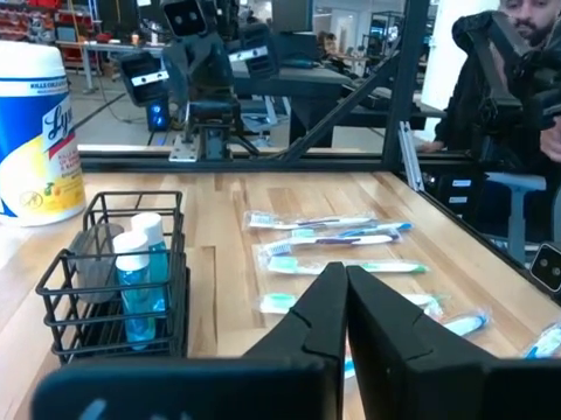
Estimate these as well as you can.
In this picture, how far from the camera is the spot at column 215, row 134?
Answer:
683 mm
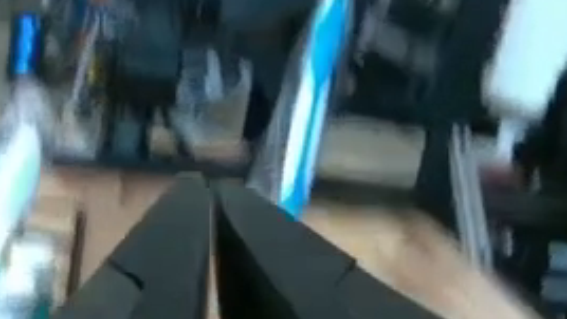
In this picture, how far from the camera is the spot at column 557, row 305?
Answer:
853 mm
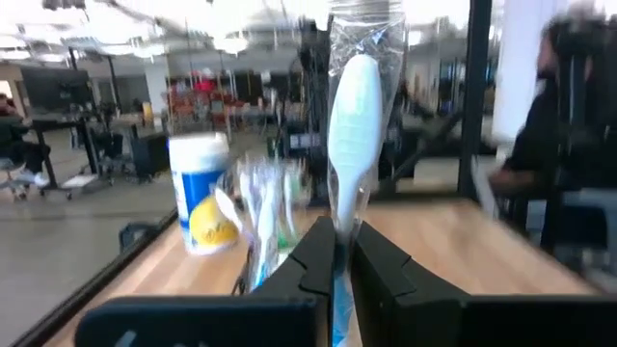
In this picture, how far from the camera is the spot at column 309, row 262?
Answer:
72 mm
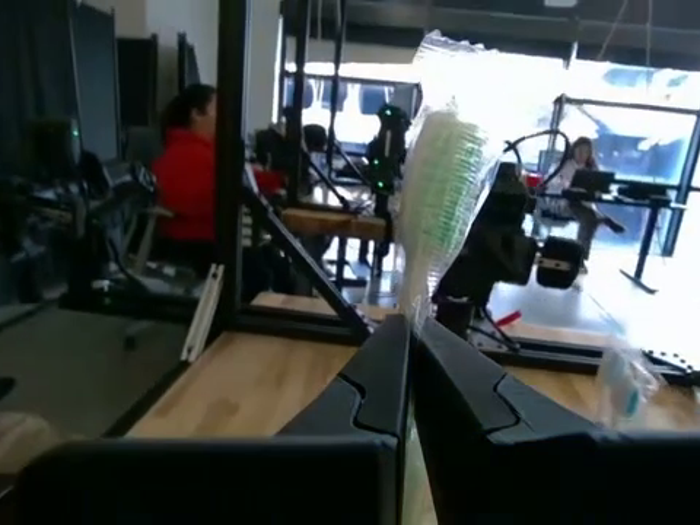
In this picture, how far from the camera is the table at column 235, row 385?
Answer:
603 mm
